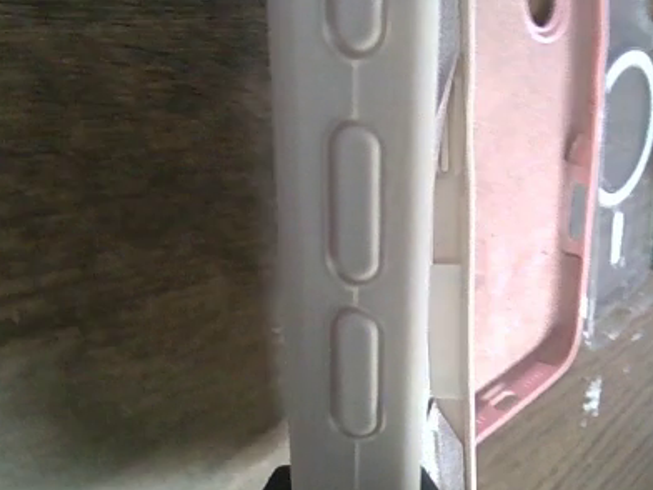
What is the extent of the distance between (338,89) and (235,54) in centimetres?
7.6

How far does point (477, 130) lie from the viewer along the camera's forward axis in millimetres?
169

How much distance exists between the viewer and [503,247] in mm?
190

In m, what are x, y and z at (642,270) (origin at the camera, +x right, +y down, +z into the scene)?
(0.136, 0.011, 0.275)

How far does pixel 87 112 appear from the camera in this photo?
0.340ft

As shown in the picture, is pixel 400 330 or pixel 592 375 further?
pixel 592 375

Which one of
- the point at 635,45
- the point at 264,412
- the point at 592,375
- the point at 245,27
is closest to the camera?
the point at 245,27

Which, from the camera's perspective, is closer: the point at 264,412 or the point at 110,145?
the point at 110,145

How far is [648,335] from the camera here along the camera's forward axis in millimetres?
300

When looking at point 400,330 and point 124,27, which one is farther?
point 124,27

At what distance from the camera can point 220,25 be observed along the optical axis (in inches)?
4.59

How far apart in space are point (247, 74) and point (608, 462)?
267mm

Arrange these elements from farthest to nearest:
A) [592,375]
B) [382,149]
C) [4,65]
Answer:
[592,375], [4,65], [382,149]

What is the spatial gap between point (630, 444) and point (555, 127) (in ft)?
0.651

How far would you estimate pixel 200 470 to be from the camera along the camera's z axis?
0.133 m

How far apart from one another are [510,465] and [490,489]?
1.3 cm

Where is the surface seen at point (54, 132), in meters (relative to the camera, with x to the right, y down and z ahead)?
(-0.041, -0.017, 0.101)

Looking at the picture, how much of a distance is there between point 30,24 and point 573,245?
175mm

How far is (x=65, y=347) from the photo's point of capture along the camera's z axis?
0.356 feet

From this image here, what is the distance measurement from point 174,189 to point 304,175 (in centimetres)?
7.0

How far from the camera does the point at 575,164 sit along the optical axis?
205mm

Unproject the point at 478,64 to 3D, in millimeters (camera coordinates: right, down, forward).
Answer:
(38, -45, 163)

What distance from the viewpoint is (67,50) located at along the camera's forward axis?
10.0cm
